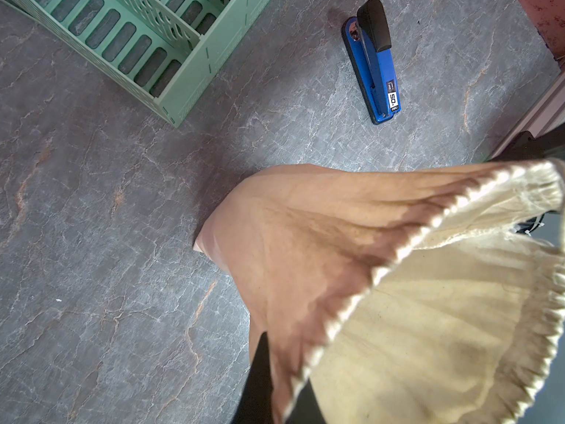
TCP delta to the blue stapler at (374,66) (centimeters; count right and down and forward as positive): 14.0, -9.0, 34.2
